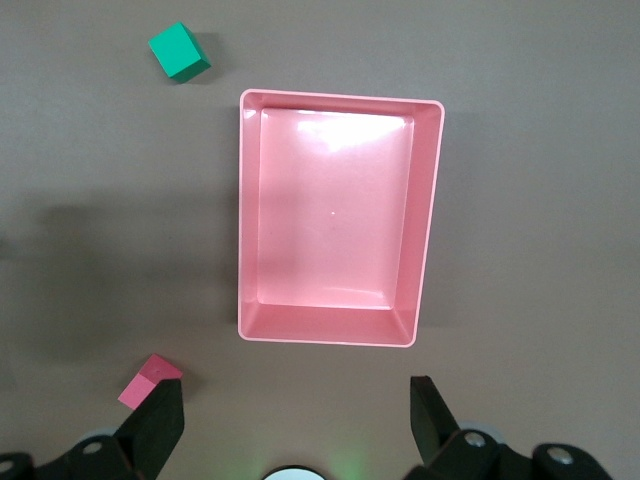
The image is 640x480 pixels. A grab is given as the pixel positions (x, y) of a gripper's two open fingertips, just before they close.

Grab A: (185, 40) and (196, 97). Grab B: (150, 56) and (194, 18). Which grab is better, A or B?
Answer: B

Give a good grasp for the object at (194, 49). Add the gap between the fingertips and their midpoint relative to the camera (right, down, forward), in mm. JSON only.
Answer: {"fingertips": [[160, 68], [205, 41]], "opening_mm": 71, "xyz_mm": [-185, -247, 509]}

